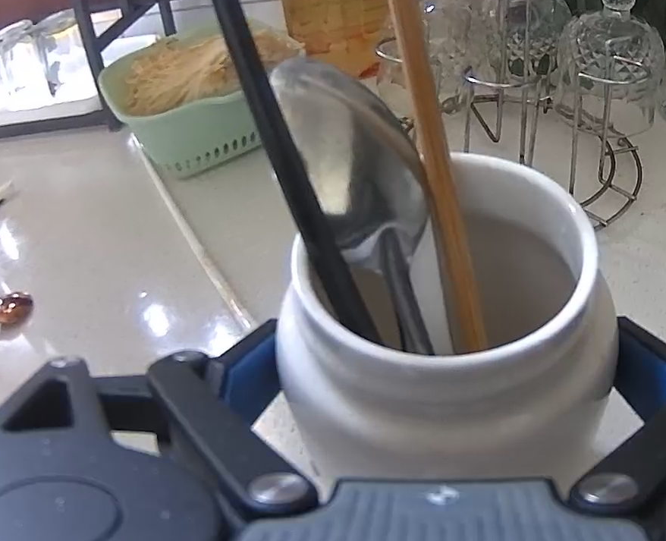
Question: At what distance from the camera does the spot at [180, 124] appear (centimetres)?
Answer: 32.5

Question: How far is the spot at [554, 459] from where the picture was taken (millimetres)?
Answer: 95

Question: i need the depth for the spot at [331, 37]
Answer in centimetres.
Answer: 42.7

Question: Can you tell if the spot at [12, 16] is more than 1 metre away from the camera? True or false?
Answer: false

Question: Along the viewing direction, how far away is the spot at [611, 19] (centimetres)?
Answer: 27.3

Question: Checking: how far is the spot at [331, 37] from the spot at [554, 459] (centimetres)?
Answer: 40.3

